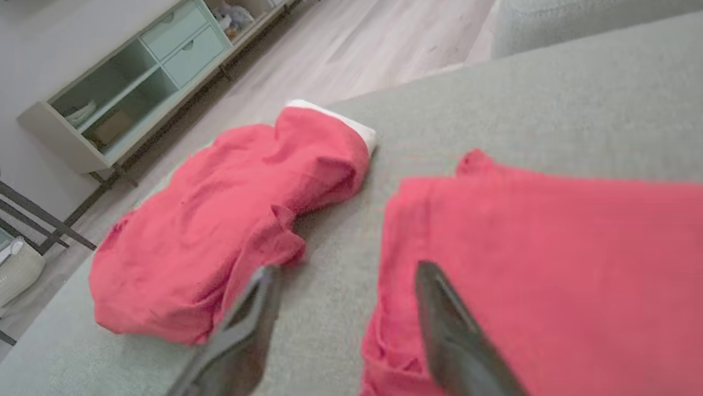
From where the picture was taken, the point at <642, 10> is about 15 in away.
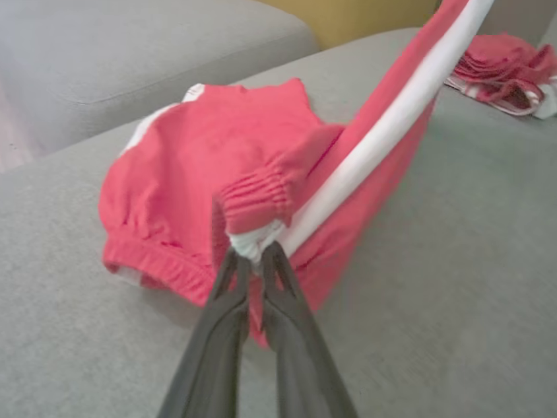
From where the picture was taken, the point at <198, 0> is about 28 in away.
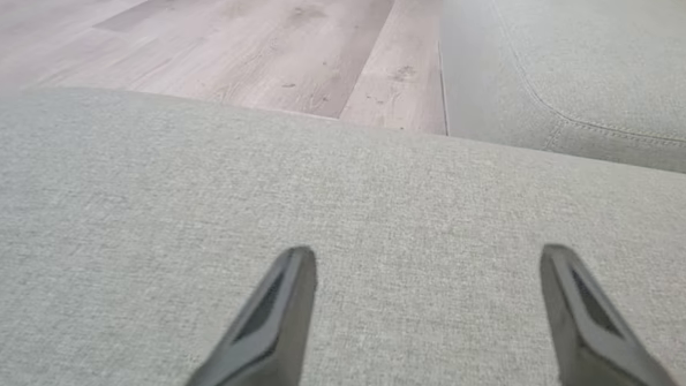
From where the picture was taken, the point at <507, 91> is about 26 in away.
